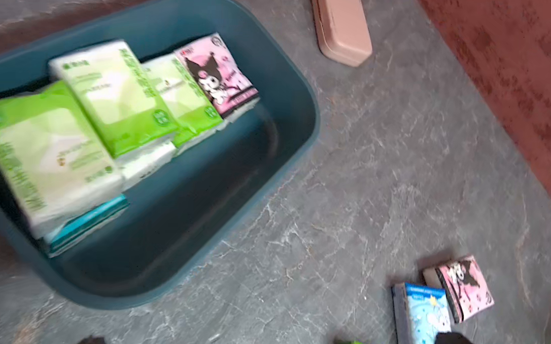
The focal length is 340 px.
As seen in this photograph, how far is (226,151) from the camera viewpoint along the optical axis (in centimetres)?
32.2

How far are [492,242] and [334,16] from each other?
361 mm

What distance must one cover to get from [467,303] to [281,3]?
40.0cm

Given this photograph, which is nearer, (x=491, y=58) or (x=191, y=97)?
(x=191, y=97)

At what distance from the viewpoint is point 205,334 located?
26.1 cm

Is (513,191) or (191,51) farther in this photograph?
(513,191)

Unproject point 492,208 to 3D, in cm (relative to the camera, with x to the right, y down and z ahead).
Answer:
(31.9, 5.0, 51.2)

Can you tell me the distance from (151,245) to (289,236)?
12.6 cm

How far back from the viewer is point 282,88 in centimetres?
33.5

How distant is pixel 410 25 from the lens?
1.960 ft

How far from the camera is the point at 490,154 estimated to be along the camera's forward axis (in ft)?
1.86

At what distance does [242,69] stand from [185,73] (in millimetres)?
69

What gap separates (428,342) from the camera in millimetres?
327

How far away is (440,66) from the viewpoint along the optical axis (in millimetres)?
597

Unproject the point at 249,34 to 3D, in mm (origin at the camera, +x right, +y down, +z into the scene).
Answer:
(-25, -125, 327)

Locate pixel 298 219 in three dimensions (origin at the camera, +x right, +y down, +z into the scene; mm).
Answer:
(22, 43, 339)

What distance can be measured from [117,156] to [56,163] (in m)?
0.03

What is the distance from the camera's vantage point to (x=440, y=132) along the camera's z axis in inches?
20.46

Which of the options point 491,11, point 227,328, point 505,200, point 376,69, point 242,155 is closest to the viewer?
point 227,328

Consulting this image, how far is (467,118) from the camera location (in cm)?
57.4

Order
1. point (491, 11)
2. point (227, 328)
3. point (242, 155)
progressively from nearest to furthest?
point (227, 328) < point (242, 155) < point (491, 11)

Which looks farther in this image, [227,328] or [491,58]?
[491,58]

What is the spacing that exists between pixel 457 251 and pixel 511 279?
106 millimetres
